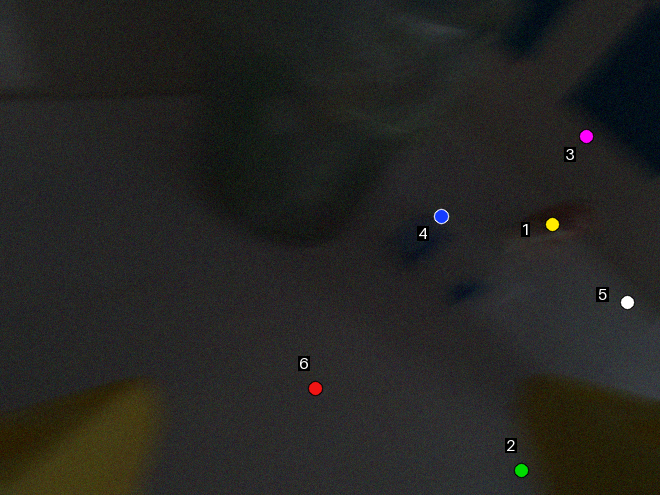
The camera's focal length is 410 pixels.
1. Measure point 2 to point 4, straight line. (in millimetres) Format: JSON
{"value_mm": 296}
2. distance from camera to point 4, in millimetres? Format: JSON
{"value_mm": 527}
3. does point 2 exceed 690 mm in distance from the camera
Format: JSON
{"value": false}
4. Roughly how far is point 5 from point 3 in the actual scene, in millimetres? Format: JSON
{"value_mm": 295}
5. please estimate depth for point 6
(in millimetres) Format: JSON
{"value_mm": 381}
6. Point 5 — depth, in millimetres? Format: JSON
{"value_mm": 627}
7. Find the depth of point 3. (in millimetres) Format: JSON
{"value_mm": 711}
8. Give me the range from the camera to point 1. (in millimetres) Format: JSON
{"value_mm": 607}
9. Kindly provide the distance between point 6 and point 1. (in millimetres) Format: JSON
{"value_mm": 448}
